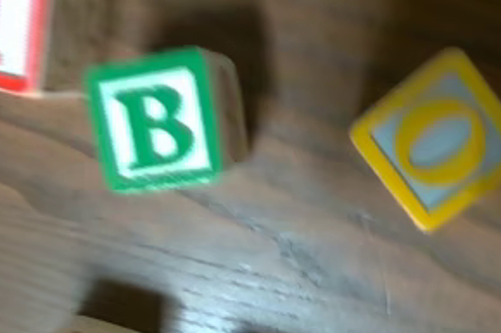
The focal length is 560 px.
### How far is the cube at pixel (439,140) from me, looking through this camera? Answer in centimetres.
Approximately 12.3 cm.

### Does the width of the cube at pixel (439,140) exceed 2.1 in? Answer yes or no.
no

